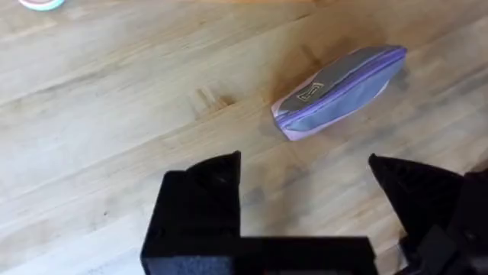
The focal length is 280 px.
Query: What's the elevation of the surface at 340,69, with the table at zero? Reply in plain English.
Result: It's 7.4 centimeters up.
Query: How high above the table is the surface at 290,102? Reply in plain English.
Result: Its height is 4.0 centimeters.
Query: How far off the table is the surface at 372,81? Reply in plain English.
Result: It's 7.8 centimeters up.
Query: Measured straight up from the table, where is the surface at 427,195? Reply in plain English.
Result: Its height is 31.2 centimeters.
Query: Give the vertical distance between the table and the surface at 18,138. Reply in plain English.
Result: It's 0.0 centimeters up.
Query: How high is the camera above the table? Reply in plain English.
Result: The camera is at 43.6 centimeters.
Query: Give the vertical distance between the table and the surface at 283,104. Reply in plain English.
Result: Its height is 3.0 centimeters.
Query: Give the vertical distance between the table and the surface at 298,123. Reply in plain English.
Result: It's 3.7 centimeters up.
